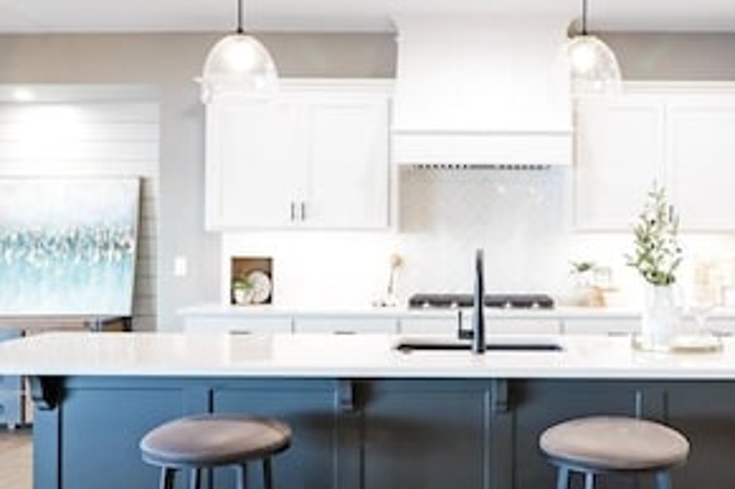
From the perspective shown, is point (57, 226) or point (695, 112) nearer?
point (695, 112)

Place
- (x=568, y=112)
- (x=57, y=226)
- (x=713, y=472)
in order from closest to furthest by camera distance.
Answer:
1. (x=713, y=472)
2. (x=568, y=112)
3. (x=57, y=226)

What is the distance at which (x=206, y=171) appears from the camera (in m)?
5.21

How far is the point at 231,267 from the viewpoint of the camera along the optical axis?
542 centimetres

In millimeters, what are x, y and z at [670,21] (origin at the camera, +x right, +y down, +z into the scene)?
(1973, -1444, 4796)

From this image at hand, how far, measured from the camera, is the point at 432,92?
4788 millimetres

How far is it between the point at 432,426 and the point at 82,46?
4080mm

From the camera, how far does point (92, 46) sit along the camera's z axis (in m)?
5.56

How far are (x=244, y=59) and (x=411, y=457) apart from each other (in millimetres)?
1613

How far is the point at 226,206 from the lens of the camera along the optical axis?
5.14m

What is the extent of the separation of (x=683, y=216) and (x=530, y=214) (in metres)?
1.00

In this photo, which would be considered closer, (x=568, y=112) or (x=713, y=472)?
(x=713, y=472)

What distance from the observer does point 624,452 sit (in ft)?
6.92

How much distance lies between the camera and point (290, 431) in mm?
2575

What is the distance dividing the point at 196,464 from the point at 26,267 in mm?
4288

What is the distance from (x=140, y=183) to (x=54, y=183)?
0.64 metres

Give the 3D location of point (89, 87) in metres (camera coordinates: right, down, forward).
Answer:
(-1.86, -1.07, 5.60)

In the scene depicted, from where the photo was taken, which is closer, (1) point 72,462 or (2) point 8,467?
(1) point 72,462

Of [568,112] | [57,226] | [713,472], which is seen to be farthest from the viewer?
[57,226]

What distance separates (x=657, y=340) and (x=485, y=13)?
270 centimetres

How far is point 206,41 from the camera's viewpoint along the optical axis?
5.45m

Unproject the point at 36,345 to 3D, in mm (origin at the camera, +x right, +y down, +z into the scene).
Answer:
(-1230, 389, 3099)

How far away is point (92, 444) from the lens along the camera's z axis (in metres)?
2.89
